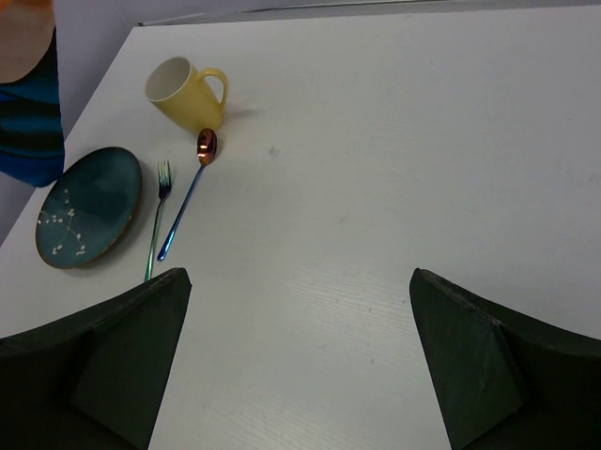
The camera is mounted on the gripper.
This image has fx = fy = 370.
> Edge to edge, how wide is the mug?
[1] 11.0 centimetres [2] 5.5 centimetres [3] 22.1 centimetres [4] 2.7 centimetres
1
> Please compare the mug and the plate and say which is nearer to the camera.
[1] the plate [2] the mug
2
